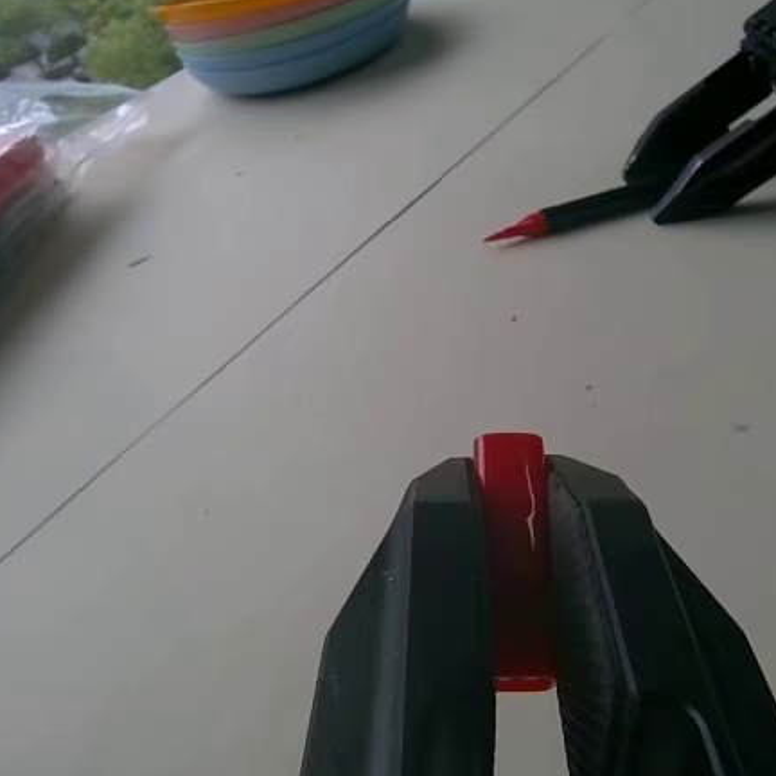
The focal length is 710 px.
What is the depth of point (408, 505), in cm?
7.8
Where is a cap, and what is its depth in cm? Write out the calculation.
Pixel: (511, 514)
Edges: (509, 432), (519, 691)
Apparent size = √((519 - 509)² + (691 - 432)²) = 259 px
Actual size ≈ 3.3 cm
Depth = focal length × actual size / apparent size = 710 × 3.3 / 259 = 9.0 cm
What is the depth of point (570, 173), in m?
0.34
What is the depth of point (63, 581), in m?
0.23
